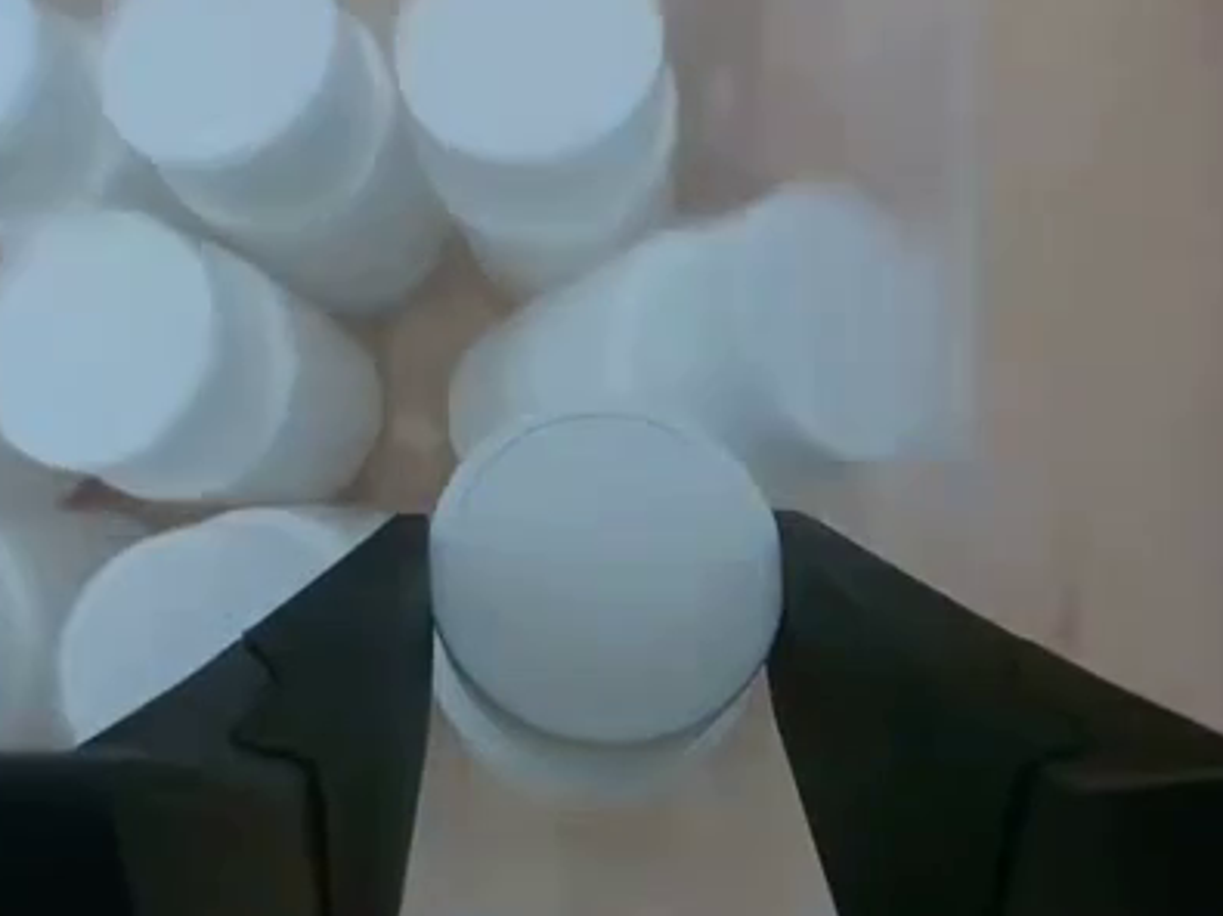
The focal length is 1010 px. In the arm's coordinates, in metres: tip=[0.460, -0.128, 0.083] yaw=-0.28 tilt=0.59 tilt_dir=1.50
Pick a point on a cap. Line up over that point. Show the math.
Cap: pixel (456, 629)
Where the gripper would land: (597, 552)
Gap right in the picture ≈ -0.012 m
Gap up in the picture ≈ -0.008 m
Picture right, in the arm's axes = (cos(yaw), sin(yaw)) = (cos(-0.28), sin(-0.28)) = (0.961, -0.276)
Picture up, in the arm's axes = (-sin(yaw), cos(yaw)) = (0.276, 0.961)
Move = gap right × picture right + gap up × picture up = -0.012 × (0.961, -0.276) + (-0.008) × (0.276, 0.961) = (-0.014, -0.004) m
Target = tip + move = (0.460, -0.128) + (-0.014, -0.004) = (0.446, -0.132) m
Length of the move = √((-0.014)² + (-0.004)²) = 0.015 m
Lined up to begin with (within 0.02 m)? 0.015 < 0.02, so yes
